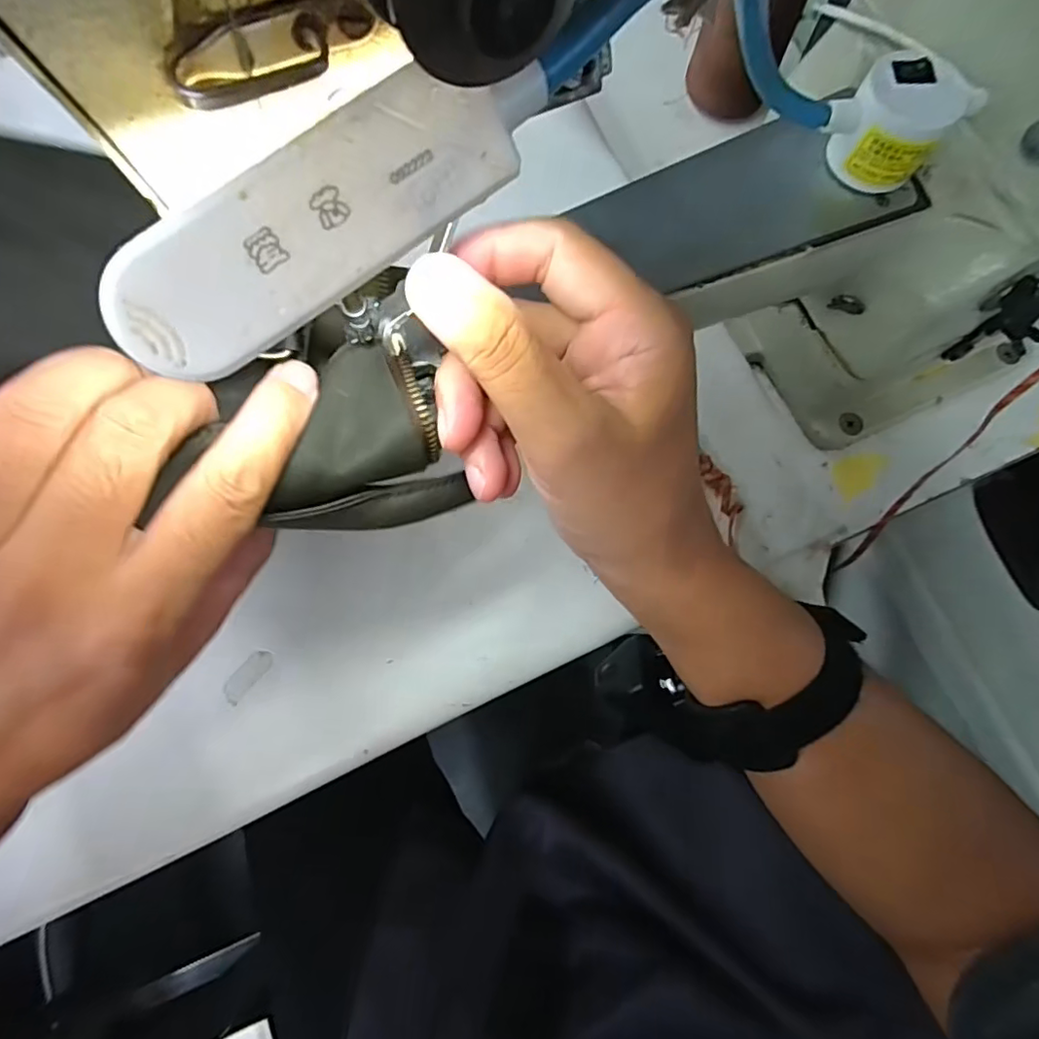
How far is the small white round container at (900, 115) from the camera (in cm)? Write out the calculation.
Opposite edges: (947, 64), (834, 178)
True size ≈ 6.2 cm
Apparent size = sqrt((947 - 834)^2 + (178 - 64)^2) = 161 px
Focal length ≈ 580 px
Distance = focal length * true size / apparent size = 580 * 6.2 / 161 = 22.3 cm
